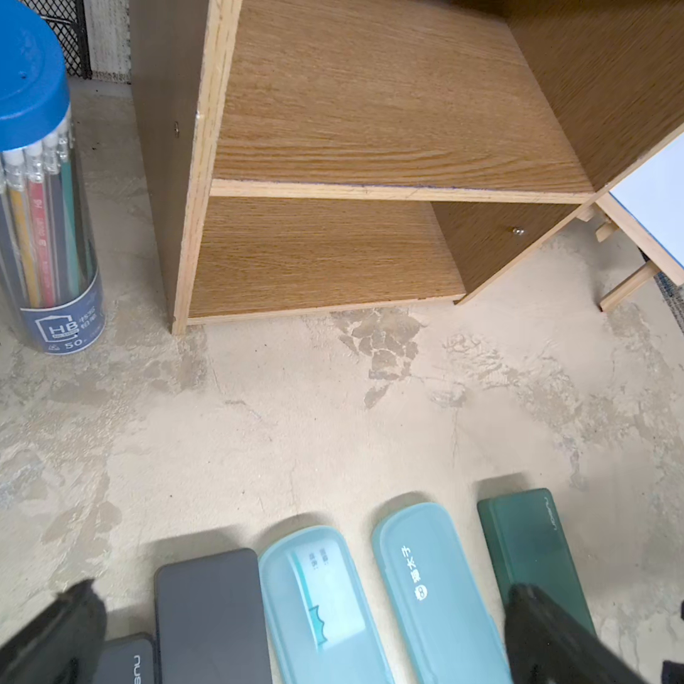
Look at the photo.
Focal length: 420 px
(1) Distance the end effector must still advance to draw even with the green case located at column 522, row 524 in centimetres? Digits only.
Solution: 21.2
(2) Distance the end effector must still advance to draw even with the light blue case located at column 455, row 647 in centimetres? Digits only.
Solution: 13.6
(3) How far left/right must the TCP travel to sit in line with the green case located at column 522, row 524 in centimetres?
Solution: 19.0 right
(4) What's the horizontal offset of the light blue case located at column 455, row 647 from the tool tip in this view in centimetres?
Solution: 11.3 right
